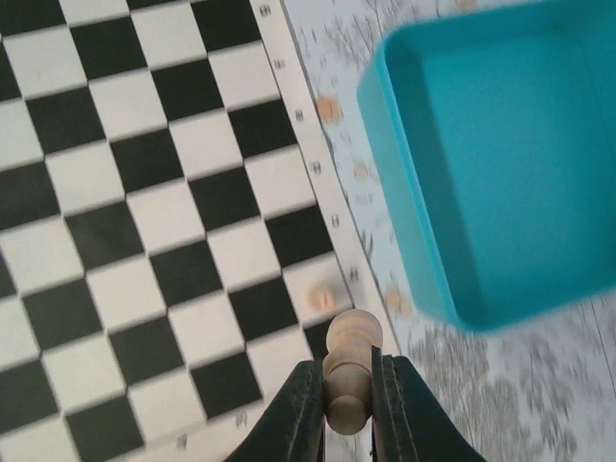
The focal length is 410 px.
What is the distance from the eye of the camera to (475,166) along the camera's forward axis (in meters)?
0.28

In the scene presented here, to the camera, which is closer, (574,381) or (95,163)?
(95,163)

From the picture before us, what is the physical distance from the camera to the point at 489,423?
0.912 ft

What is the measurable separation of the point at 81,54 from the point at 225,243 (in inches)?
5.74

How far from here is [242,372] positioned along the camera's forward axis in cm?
26.5

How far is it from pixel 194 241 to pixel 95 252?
5.8 centimetres

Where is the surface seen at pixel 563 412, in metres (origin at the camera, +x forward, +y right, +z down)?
(0.283, 0.187, 0.133)

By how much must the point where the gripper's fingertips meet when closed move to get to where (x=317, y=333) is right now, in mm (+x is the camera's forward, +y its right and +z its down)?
(176, -4, 32)

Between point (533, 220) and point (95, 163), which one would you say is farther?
point (533, 220)

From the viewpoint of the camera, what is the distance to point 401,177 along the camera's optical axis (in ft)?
0.77

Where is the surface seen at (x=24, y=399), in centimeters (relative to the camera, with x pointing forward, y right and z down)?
(25.4, -16.4, 9.8)

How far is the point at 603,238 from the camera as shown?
0.950 feet

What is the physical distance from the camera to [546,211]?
287 mm

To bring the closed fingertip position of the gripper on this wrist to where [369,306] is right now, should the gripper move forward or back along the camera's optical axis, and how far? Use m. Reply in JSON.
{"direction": "forward", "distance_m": 0.180}

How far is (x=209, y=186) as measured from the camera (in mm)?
270

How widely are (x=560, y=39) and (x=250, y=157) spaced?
24.8 centimetres

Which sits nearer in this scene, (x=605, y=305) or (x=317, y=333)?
(x=317, y=333)

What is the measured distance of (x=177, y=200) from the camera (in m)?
0.27

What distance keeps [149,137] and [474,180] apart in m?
0.22

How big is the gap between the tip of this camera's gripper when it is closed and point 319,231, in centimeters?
18.3

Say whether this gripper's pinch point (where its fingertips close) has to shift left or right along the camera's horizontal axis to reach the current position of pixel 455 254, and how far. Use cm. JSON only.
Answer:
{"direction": "right", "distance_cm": 9.3}

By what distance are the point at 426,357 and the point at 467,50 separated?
0.22 meters

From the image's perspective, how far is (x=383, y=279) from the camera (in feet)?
0.91

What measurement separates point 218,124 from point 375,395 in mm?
234

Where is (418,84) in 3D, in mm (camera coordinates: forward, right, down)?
(286, 78, -104)
